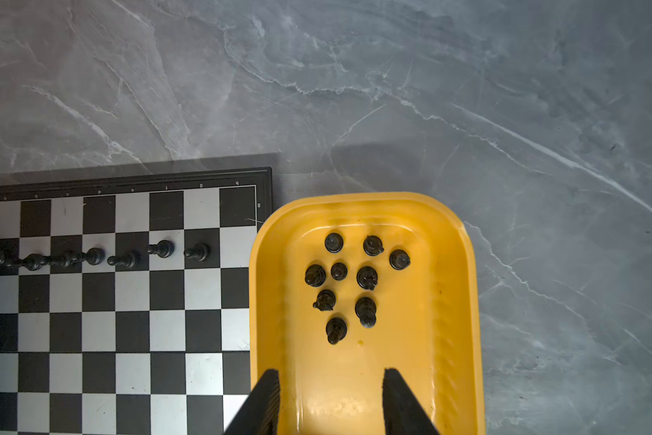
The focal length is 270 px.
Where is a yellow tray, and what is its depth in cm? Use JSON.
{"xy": [469, 329], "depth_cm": 18.6}
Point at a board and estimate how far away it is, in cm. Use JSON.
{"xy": [98, 329], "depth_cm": 25.8}
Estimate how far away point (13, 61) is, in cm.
30.5
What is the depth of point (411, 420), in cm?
6.9
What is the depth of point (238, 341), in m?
0.245
